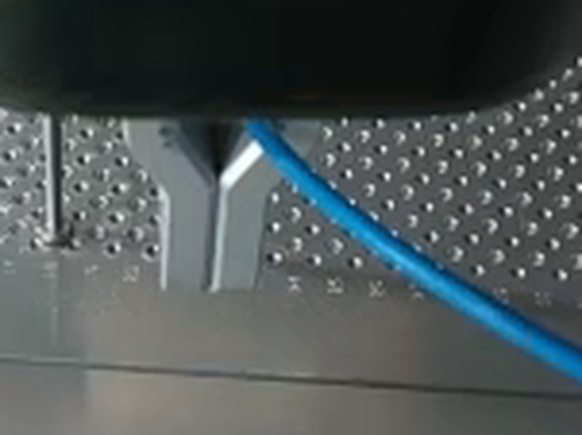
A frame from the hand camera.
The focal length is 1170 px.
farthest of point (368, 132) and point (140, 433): point (368, 132)
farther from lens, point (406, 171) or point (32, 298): point (406, 171)
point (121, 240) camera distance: 59 centimetres
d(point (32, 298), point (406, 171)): 21 centimetres
